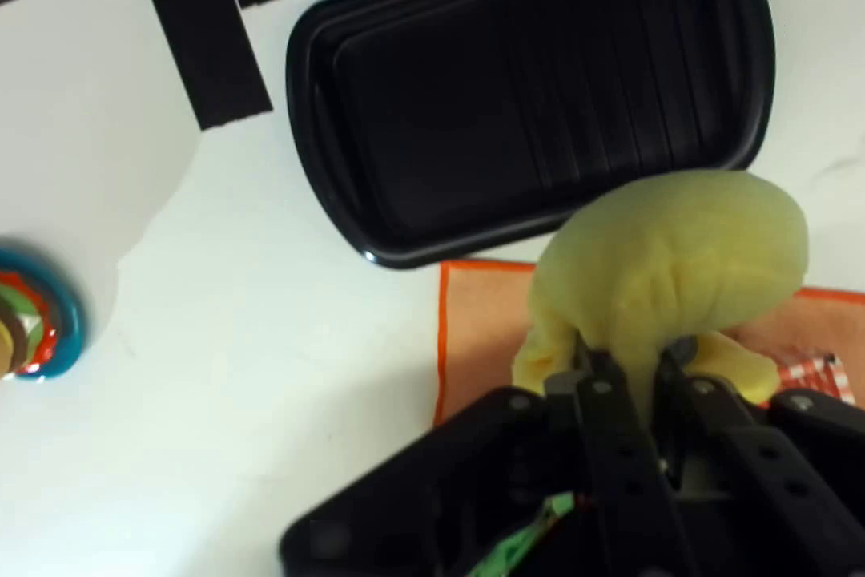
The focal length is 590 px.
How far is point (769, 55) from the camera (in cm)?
29.0
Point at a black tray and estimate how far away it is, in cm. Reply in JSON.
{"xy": [482, 109], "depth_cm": 33.9}
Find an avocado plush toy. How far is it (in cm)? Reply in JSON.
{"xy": [674, 259], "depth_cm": 14.5}
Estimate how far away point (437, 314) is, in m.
0.383
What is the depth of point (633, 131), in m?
0.330
